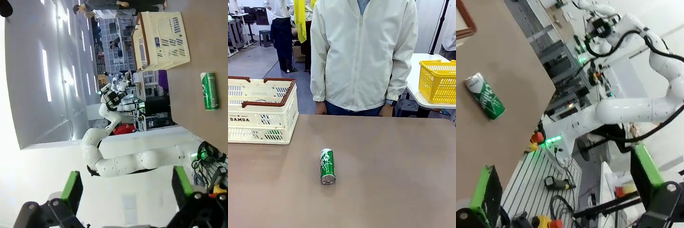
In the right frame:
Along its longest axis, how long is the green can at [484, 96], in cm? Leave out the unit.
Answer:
13.5
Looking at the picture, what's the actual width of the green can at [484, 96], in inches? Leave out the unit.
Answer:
2.1
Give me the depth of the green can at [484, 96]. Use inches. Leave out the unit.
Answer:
25.7
